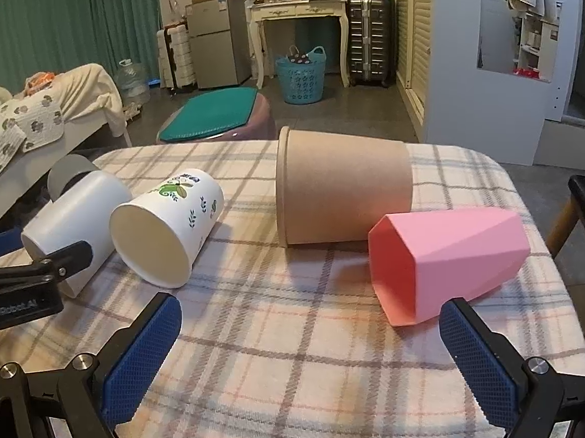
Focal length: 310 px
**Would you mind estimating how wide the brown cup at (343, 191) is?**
8.8cm.

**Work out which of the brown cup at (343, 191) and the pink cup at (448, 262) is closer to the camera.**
The pink cup.

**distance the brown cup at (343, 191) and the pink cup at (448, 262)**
7.8cm.

